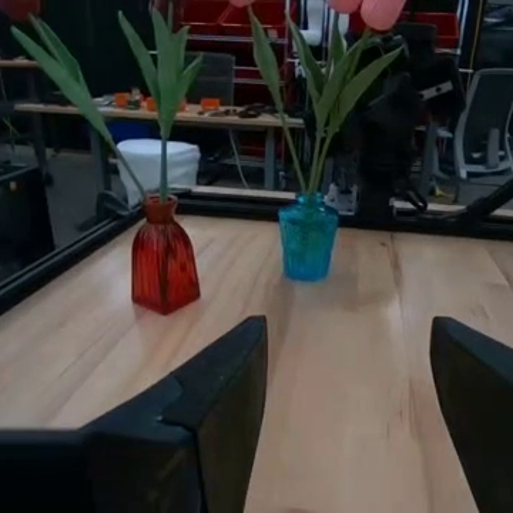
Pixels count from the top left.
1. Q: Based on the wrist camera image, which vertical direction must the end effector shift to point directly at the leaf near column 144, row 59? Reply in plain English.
Nudge it up.
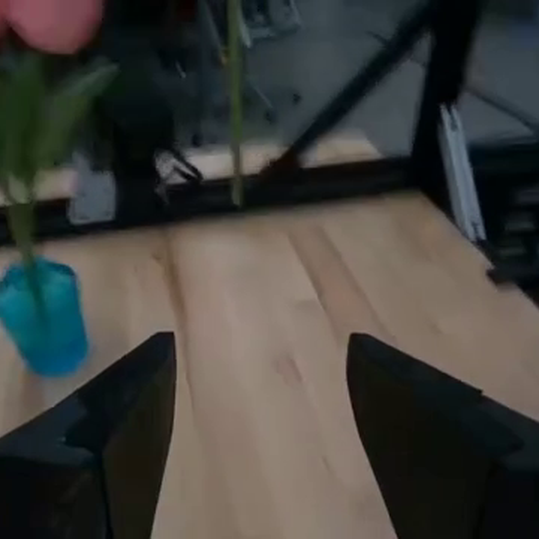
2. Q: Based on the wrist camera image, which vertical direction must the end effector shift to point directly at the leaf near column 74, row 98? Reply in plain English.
Nudge it up.
